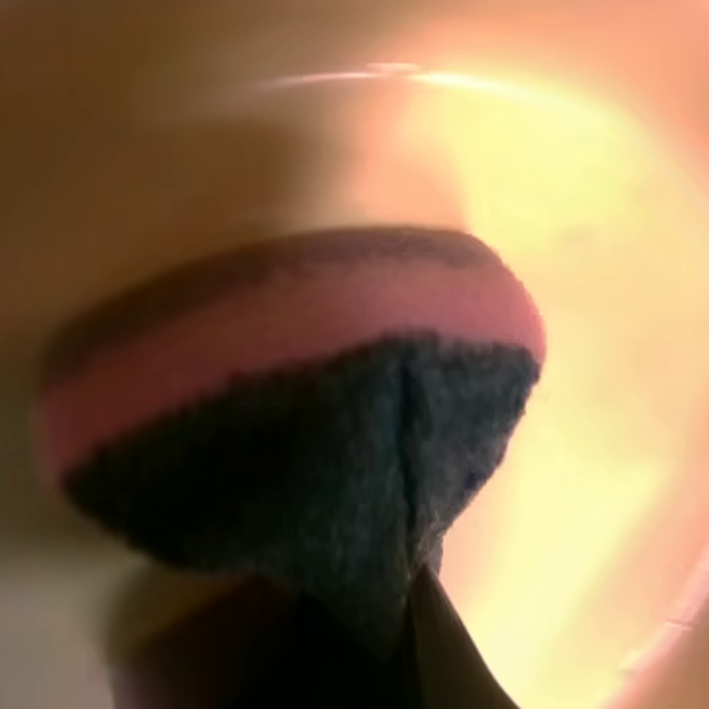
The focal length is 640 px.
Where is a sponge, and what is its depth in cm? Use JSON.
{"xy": [284, 394], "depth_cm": 7.1}
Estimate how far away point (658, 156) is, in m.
0.087
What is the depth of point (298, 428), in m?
0.071
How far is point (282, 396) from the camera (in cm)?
7.1
